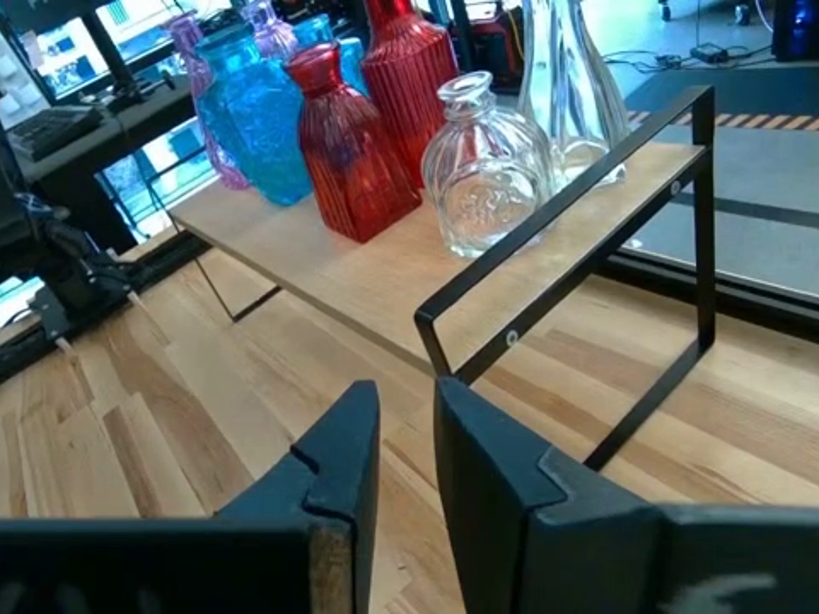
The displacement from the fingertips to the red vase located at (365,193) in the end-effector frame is 0.2 cm left, 0.2 cm up and 24.6 cm forward.
